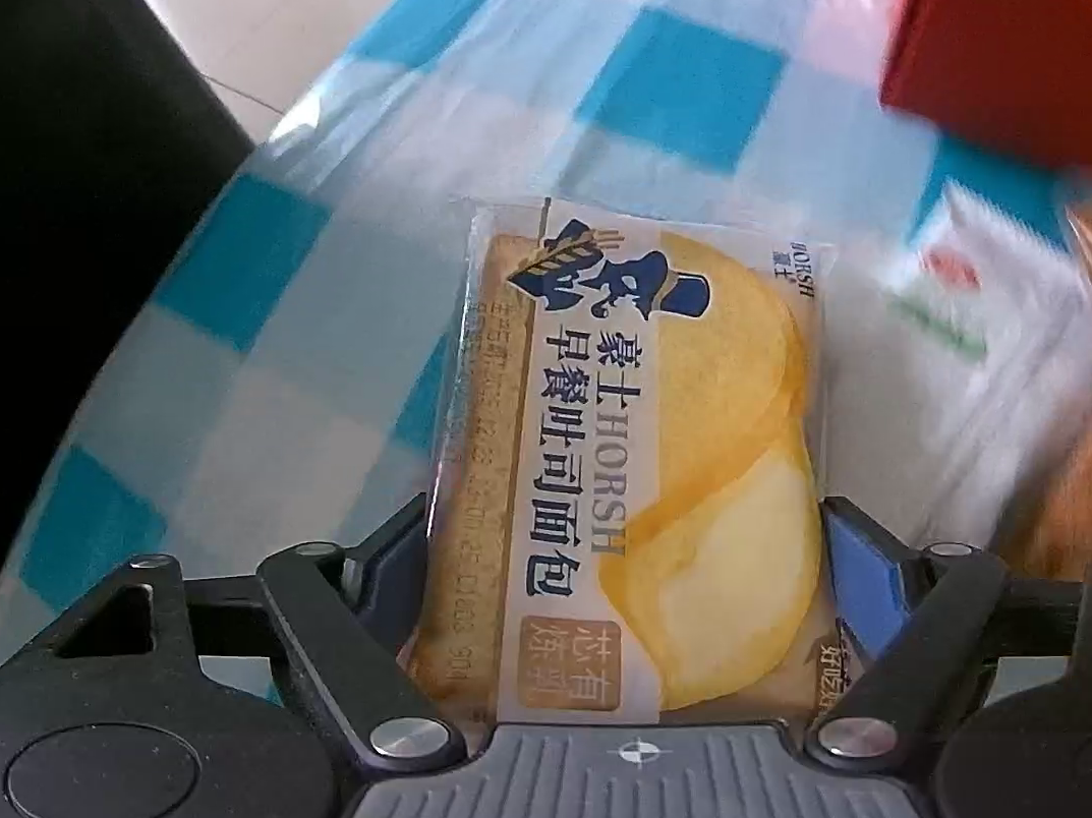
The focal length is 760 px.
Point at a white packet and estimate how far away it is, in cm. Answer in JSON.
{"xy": [965, 363], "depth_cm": 19.3}
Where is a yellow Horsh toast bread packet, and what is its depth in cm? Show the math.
Location: (631, 557)
Endpoints: (438, 467), (808, 458)
Apparent size = √((808 - 438)² + (467 - 458)²) = 370 px
Physical size ≈ 6.3 cm
Distance from the camera = focal length · physical size / apparent size = 760 · 6.3 / 370 = 12.9 cm
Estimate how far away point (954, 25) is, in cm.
18.3
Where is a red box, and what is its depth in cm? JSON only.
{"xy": [1016, 51], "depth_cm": 18.2}
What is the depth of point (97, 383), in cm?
21.5
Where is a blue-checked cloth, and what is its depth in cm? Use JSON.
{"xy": [659, 28], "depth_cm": 24.7}
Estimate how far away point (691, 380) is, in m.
0.128
